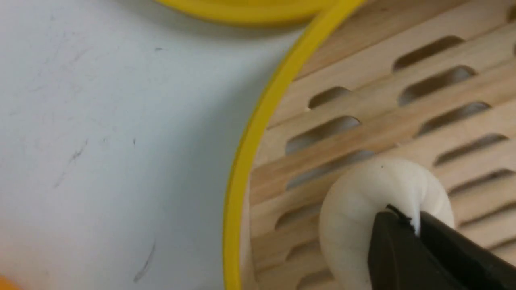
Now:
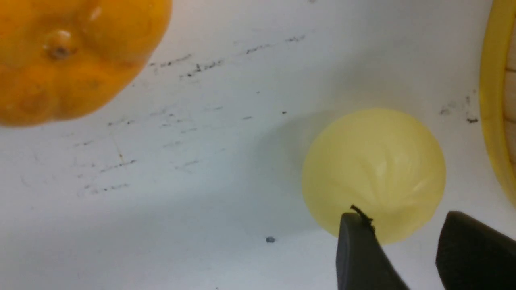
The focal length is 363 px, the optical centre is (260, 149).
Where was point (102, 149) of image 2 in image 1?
out of view
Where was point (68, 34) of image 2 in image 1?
out of view
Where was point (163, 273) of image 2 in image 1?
out of view
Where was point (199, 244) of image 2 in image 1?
out of view
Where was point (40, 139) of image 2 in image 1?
out of view
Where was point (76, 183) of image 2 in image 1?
out of view
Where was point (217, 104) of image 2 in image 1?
out of view
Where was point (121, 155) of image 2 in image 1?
out of view
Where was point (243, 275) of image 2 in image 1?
out of view
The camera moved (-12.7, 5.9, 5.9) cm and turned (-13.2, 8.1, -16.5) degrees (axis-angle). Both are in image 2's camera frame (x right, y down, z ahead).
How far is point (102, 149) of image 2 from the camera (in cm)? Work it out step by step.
In image 1: out of view, so can't triangulate
Depth by eye: about 16.1 cm
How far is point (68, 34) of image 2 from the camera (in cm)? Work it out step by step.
In image 1: out of view, so can't triangulate
Depth by eye: about 9.1 cm
